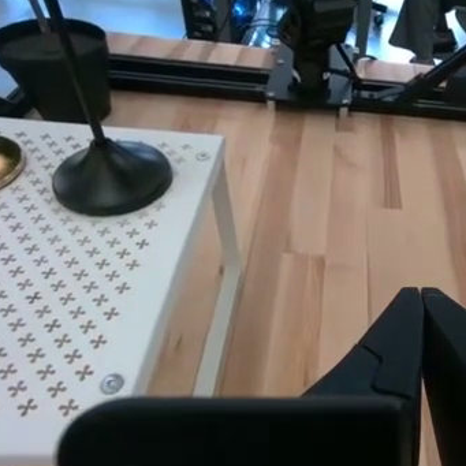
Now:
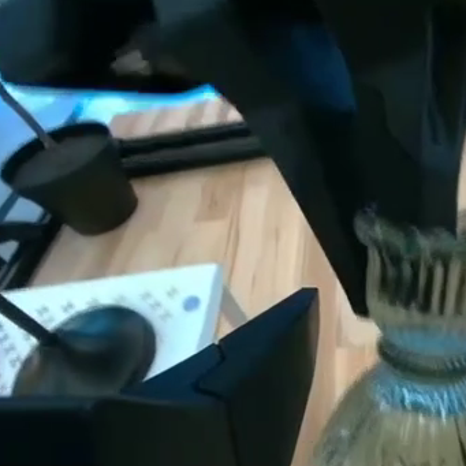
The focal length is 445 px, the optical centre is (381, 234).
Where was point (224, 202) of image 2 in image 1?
[197, 127]
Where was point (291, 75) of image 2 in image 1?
moved
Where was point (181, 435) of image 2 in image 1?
on the gripper
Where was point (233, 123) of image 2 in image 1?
[216, 64]
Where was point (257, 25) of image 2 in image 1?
moved
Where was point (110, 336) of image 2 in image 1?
[141, 157]
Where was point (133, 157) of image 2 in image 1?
[110, 70]
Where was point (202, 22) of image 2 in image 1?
moved
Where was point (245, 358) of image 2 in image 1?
on the gripper
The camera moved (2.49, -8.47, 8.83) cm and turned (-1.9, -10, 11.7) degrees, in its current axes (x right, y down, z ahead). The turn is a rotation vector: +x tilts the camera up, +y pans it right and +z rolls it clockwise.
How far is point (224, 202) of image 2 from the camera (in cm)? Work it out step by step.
Match in image 1: (197, 127)
Lens distortion: small
Without the rotation = (197, 127) rotated by (1.9, 10, -11.7) degrees = (263, 148)
Parallax in y = 148 - 202 = -54 px
Pixels from centre = 148 - 234 = -86 px
Depth = (focal length * move down - pixels from centre * move ahead) / parallax = (445 * (-8.47) - (-86) * 8.83) / (-54) = (-3769.15 - (-759.38)) / (-54) = -3009.77 / (-54) = 55.7 cm
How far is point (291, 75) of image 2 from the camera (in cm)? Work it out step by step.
Match in image 1: it moved, so can't triangulate
Depth by eye: about 9.6 cm
